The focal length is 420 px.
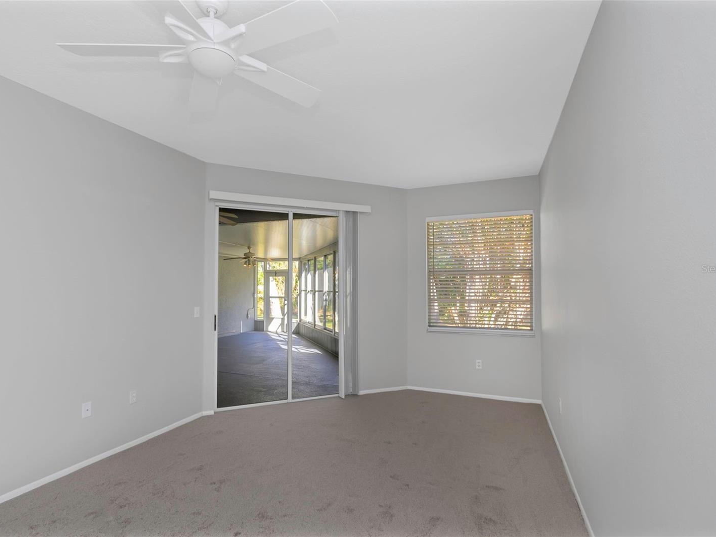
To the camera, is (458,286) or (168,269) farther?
(458,286)

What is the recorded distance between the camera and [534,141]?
373cm

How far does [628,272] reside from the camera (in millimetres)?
1634

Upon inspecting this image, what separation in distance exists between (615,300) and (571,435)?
1.47 m

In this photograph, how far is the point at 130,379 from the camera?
11.3ft

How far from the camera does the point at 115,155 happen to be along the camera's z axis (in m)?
3.30

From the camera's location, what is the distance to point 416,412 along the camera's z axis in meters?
4.34

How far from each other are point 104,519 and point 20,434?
2.85 feet

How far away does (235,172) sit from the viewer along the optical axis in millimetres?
4441

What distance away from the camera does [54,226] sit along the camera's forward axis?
9.34 feet

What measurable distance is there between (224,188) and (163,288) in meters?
1.24

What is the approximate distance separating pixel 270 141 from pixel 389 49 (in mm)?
1718

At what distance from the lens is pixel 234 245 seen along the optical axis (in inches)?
178

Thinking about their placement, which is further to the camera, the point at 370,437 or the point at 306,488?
the point at 370,437

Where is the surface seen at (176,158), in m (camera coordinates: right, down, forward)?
(-1.72, -1.04, 3.93)

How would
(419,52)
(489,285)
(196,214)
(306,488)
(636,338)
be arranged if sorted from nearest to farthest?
(636,338)
(419,52)
(306,488)
(196,214)
(489,285)

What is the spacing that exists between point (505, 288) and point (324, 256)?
215 cm

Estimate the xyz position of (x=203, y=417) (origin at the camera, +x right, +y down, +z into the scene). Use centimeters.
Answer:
(-153, 148, 413)

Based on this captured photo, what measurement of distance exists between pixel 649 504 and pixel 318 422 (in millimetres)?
2997

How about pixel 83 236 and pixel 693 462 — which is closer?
pixel 693 462

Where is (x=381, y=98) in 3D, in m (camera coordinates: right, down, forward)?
(0.15, -1.15, 2.86)

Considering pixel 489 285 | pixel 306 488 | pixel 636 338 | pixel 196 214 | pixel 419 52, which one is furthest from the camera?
pixel 489 285

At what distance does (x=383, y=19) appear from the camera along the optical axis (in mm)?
2000
